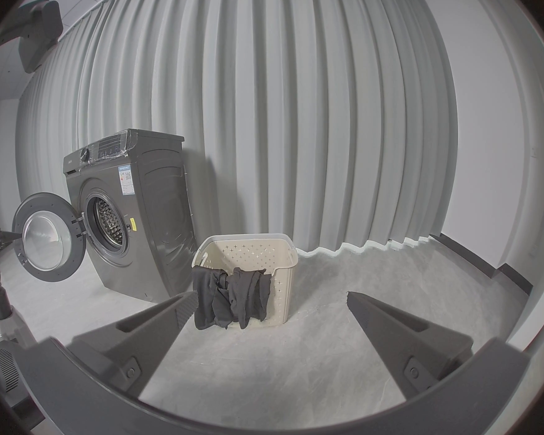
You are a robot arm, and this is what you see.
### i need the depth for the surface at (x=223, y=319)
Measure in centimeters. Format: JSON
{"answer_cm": 51.2}

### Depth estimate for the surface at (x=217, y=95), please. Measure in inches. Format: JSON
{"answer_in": 31.5}

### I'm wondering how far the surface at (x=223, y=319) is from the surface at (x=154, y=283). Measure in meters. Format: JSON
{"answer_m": 0.409}

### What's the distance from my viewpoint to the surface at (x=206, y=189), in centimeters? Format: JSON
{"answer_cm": 107.5}

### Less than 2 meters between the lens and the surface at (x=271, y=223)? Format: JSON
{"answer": true}

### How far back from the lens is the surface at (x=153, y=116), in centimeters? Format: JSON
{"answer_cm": 85.4}

